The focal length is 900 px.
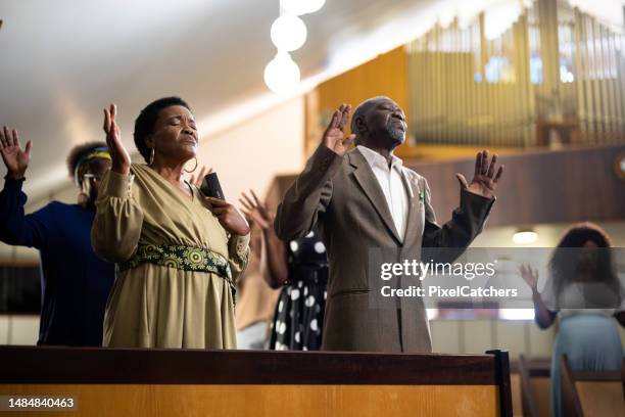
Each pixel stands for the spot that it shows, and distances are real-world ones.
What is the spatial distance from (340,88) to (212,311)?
238 inches

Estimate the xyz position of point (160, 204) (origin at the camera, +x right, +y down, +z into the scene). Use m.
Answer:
(-0.38, -0.01, 2.28)

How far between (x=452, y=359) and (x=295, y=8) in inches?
133

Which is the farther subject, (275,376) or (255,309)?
(255,309)

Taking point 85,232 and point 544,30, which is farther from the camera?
point 544,30

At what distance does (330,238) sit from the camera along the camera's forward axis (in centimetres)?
256

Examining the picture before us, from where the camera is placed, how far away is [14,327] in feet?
24.6

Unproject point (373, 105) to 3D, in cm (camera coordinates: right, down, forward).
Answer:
(18, -31, 268)

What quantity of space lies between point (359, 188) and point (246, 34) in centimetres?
294

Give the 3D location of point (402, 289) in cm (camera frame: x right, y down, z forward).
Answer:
(25, 22, 246)

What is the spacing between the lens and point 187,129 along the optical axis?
2.43 meters

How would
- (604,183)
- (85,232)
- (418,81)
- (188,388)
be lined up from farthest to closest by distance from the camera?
(418,81) → (604,183) → (85,232) → (188,388)

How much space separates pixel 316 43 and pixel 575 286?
3.52m

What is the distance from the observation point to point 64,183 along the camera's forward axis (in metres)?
6.28

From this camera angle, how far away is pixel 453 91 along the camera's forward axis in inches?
328

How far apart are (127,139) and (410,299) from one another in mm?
3829

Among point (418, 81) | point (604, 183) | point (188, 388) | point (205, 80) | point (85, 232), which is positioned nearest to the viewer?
point (188, 388)

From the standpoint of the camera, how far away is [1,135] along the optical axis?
2561 millimetres

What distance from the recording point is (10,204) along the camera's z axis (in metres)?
2.55

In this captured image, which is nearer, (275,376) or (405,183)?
(275,376)

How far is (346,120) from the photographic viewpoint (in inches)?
92.4

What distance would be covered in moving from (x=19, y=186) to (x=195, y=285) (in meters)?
0.66

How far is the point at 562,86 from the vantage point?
25.8ft
